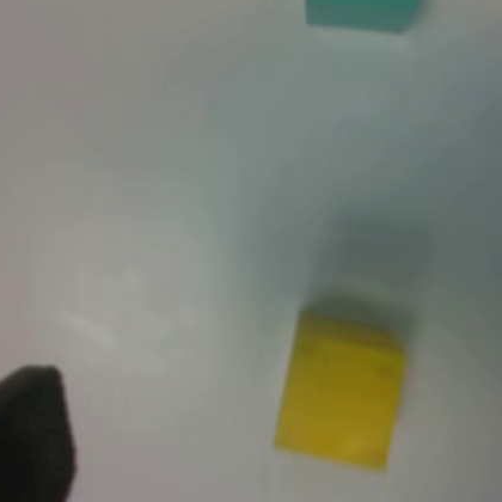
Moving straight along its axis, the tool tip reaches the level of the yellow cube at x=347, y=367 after 4.2 inches.
